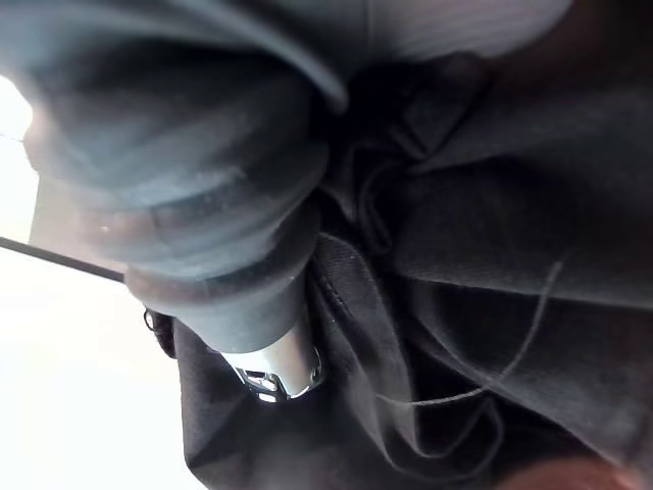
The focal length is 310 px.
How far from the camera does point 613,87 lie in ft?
0.14

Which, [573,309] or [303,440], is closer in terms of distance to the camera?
[573,309]

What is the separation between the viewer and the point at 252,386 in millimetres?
102

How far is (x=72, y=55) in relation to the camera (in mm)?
37

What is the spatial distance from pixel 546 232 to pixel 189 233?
0.190ft

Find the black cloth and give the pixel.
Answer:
[480,255]

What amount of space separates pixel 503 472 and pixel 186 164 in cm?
12.8

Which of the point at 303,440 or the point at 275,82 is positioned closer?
the point at 275,82

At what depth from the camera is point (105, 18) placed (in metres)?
0.04

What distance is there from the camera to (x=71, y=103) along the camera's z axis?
3.8 cm

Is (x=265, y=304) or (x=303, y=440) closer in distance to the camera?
(x=265, y=304)

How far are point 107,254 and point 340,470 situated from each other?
113 mm

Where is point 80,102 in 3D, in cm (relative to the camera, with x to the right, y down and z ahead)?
(-3.0, -1.9, 3.8)

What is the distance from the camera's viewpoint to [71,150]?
0.04 metres

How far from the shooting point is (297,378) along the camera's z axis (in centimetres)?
10.7

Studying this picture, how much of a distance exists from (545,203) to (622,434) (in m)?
0.04

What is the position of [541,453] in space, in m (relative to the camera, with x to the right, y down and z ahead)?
(0.068, 0.060, 0.093)

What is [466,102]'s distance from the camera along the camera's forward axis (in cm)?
5.4
